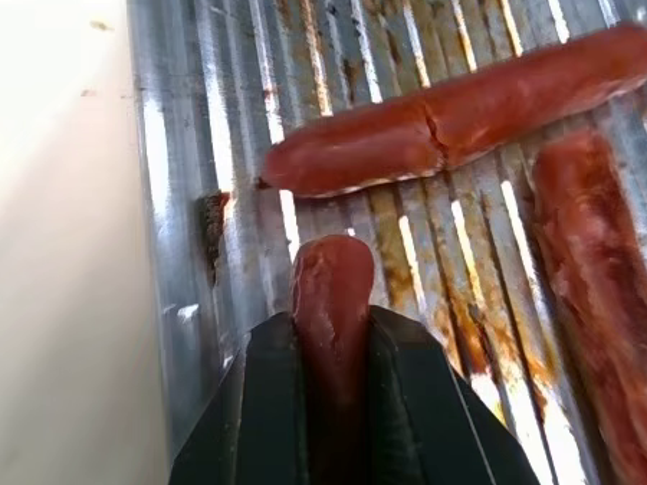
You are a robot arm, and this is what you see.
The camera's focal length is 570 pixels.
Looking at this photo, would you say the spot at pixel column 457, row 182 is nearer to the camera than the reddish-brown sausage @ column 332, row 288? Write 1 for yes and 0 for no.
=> 0
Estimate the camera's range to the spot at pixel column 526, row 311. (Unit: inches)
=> 4.9 inches
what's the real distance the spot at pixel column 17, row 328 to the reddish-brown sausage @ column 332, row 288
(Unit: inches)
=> 3.2 inches
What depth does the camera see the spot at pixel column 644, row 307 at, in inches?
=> 4.3 inches
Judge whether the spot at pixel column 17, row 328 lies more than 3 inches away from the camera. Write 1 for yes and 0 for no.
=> 1
